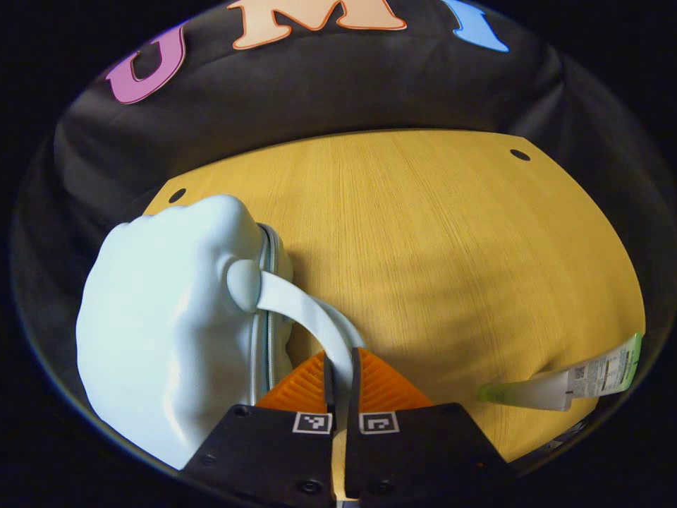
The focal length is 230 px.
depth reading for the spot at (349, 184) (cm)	31.3
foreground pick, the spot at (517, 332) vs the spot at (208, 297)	spot at (208, 297)
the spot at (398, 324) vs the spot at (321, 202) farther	spot at (321, 202)
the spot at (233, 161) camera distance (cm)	44.8
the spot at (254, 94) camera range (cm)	33.7
